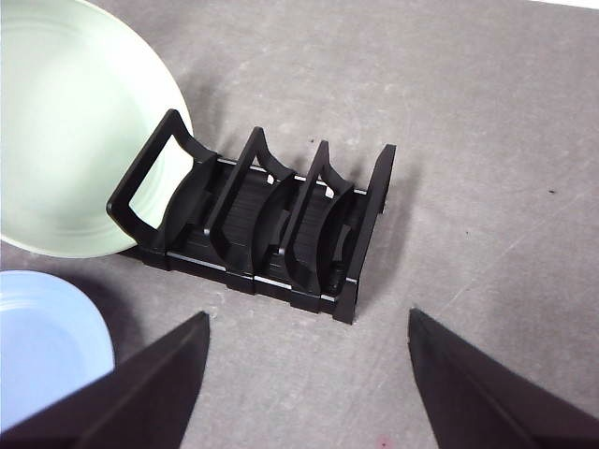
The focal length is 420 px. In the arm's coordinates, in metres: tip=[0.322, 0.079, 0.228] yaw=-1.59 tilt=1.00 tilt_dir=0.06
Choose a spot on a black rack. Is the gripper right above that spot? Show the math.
Black rack: at (271, 231)
Going straight down, the gripper lands at: (337, 442)
Error right in the image ≈ -0.050 m
Error up in the image ≈ 0.156 m
Image right, in the arm's axes = (cos(yaw), sin(yaw)) = (cos(-1.59), sin(-1.59)) = (-0.019, -1.000)
Image up, in the arm's axes = (-sin(yaw), cos(yaw)) = (1.000, -0.019)
Move = error right · image right + error up · image up = -0.050 · (-0.019, -1.000) + 0.156 · (1.000, -0.019) = (0.157, 0.047) m
New position = tip + move = (0.322, 0.079) + (0.157, 0.047) = (0.479, 0.126) m
Distance to move = √(0.157² + 0.047²) = 0.164 m
Lined up (within 0.02 m)? 0.164 ≥ 0.02, so no
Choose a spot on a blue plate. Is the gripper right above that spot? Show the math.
Blue plate: at (54, 337)
Going straight down, the gripper lands at: (337, 442)
Error right in the image ≈ -0.216 m
Error up in the image ≈ 0.072 m
Image right, in the arm's axes = (cos(yaw), sin(yaw)) = (cos(-1.59), sin(-1.59)) = (-0.019, -1.000)
Image up, in the arm's axes = (-sin(yaw), cos(yaw)) = (1.000, -0.019)
Move = error right · image right + error up · image up = -0.216 · (-0.019, -1.000) + 0.072 · (1.000, -0.019) = (0.076, 0.215) m
New position = tip + move = (0.322, 0.079) + (0.076, 0.215) = (0.398, 0.294) m
Distance to move = √(0.076² + 0.215²) = 0.228 m
Lined up (within 0.02 m)? 0.228 ≥ 0.02, so no
